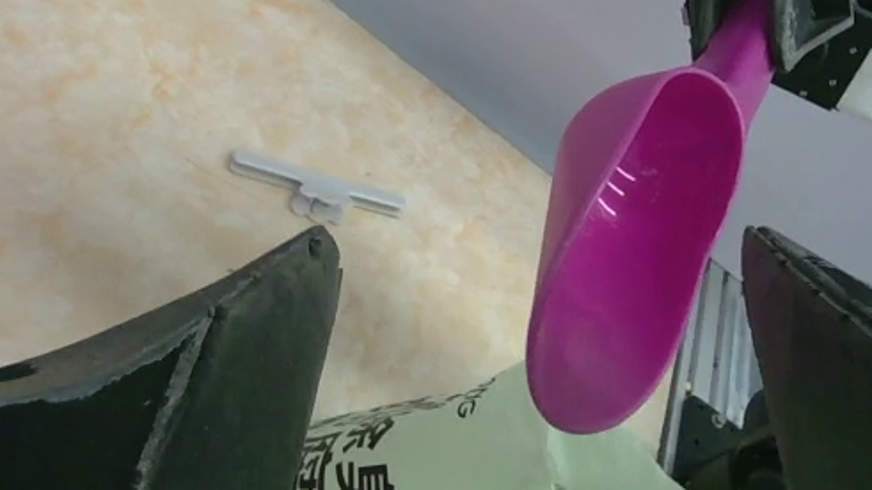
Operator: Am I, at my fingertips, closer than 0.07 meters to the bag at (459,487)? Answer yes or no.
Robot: No
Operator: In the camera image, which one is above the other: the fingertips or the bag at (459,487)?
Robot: The fingertips
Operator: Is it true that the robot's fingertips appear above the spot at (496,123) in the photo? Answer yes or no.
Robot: No
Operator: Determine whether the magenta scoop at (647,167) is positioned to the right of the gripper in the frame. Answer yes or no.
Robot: Yes
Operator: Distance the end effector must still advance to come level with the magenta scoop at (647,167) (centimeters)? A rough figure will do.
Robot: 6
